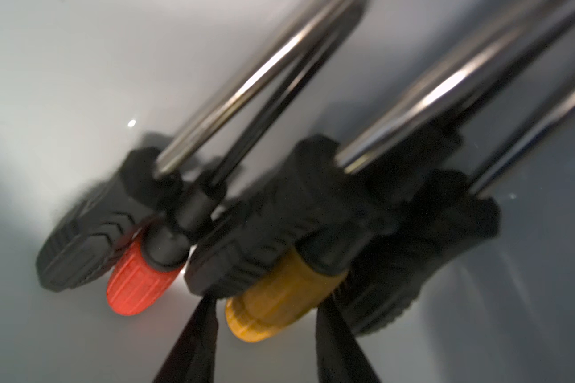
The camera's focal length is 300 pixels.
Input: aligned with the screwdriver seen at (88, 240) within 4.3 cm? Reply YES or NO.
Output: NO.
Input: From the tips of the fingers, how far forward along the approach axis is the screwdriver seen at (88, 240) in cm?
Output: 0.7
